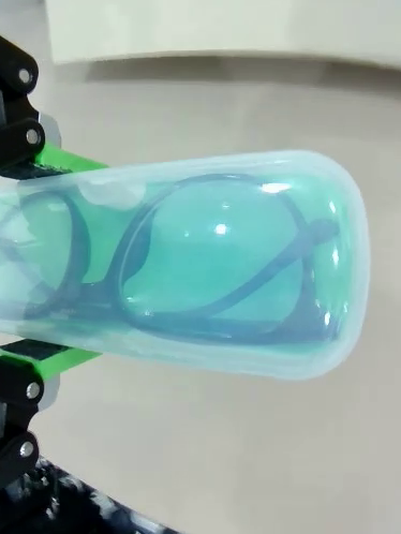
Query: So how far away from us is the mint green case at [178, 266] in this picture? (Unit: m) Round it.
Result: The camera is 0.11 m from the mint green case at [178, 266].
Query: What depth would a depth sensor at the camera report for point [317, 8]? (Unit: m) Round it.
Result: That's 0.18 m.
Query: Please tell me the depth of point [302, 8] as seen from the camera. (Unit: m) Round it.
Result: I'd say 0.19 m.
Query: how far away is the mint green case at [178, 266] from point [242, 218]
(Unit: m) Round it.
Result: It comes to 0.02 m.
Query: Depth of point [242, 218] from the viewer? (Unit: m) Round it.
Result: The depth is 0.11 m.
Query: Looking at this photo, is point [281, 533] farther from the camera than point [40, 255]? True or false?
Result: True
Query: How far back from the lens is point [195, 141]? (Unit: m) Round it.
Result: I'd estimate 0.27 m.
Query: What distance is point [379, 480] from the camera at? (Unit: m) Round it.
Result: Depth: 0.23 m.
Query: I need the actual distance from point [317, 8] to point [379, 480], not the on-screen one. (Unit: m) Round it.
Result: Straight line: 0.31 m.
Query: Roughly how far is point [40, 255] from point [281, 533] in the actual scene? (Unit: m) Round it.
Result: The distance is about 0.29 m.
